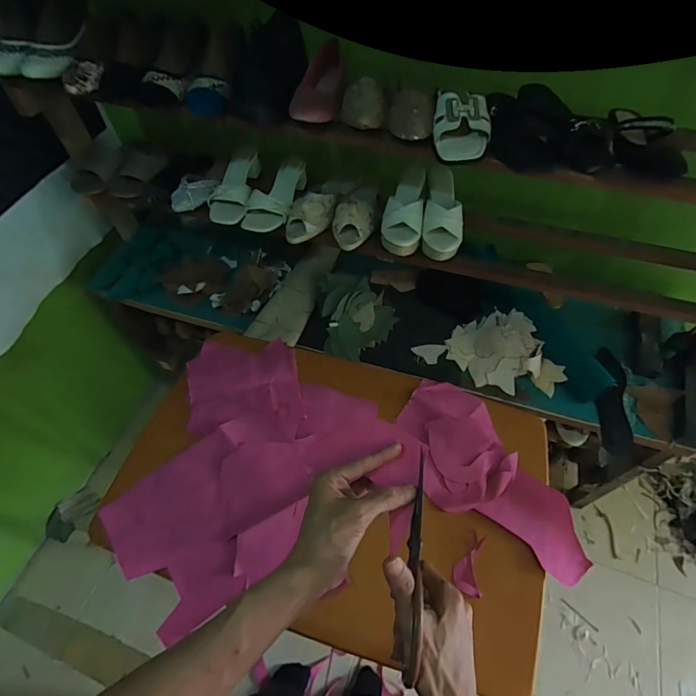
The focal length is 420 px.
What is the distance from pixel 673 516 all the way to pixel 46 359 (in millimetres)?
1995

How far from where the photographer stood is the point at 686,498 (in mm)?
1378

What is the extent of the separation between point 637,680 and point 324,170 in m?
1.632

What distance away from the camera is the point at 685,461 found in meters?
1.456

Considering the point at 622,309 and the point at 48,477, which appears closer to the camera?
the point at 622,309

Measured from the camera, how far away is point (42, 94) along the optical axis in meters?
0.851

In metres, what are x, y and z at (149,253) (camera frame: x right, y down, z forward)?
(-0.579, -0.276, 1.221)

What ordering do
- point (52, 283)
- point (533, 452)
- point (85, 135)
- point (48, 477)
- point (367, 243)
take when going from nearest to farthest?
1. point (533, 452)
2. point (367, 243)
3. point (85, 135)
4. point (52, 283)
5. point (48, 477)

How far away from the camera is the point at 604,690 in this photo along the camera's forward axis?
3.688 feet

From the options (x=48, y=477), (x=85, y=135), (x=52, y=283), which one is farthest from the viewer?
(x=48, y=477)

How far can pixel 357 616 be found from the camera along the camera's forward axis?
0.799 m

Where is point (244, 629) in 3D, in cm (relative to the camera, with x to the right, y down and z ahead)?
(-8.6, 23.3, 34.7)

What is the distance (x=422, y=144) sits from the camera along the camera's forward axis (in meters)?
0.704

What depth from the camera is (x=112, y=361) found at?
1415mm

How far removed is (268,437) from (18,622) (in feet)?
3.894

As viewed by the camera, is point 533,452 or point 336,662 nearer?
point 533,452

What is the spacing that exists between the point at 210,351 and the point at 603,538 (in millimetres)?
1331

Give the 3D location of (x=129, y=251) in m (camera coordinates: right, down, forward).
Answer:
(-0.636, -0.282, 1.222)

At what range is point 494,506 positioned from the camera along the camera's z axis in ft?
2.349

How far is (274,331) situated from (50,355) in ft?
2.287

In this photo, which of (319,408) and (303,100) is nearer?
(303,100)

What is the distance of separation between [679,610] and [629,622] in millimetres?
162

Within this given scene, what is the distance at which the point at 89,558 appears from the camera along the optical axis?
1.344 m
